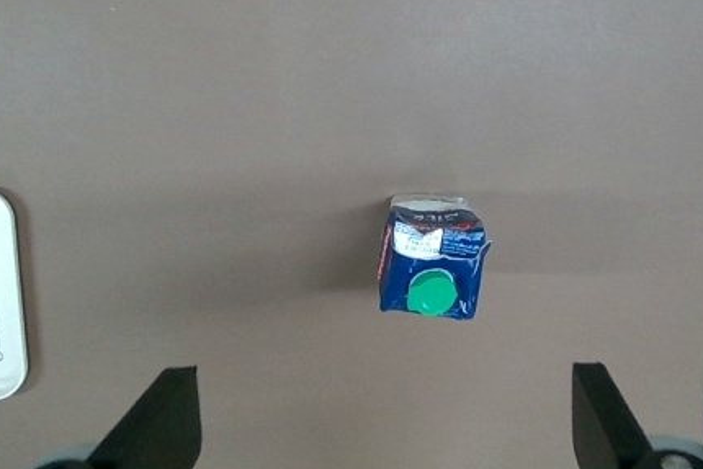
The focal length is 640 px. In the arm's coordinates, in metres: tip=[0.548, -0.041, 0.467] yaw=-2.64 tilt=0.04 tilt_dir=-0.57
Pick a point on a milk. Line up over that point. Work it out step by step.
Milk: pixel (432, 262)
Spot straight below the gripper: (421, 166)
Gap right in the picture: about 0.011 m
Gap up in the picture: about -0.042 m
Picture right, in the arm's axes = (cos(yaw), sin(yaw)) = (cos(-2.64), sin(-2.64)) = (-0.877, -0.481)
Picture up, in the arm's axes = (-sin(yaw), cos(yaw)) = (0.481, -0.877)
Move = gap right * picture right + gap up * picture up = 0.011 * (-0.877, -0.481) + (-0.042) * (0.481, -0.877) = (-0.030, 0.032) m
New position = tip + move = (0.548, -0.041) + (-0.030, 0.032) = (0.518, -0.009) m
Distance to move = sqrt((-0.030)^2 + 0.032^2) = 0.044 m
Already lined up (within 0.02 m)? 0.044 >= 0.02, so no
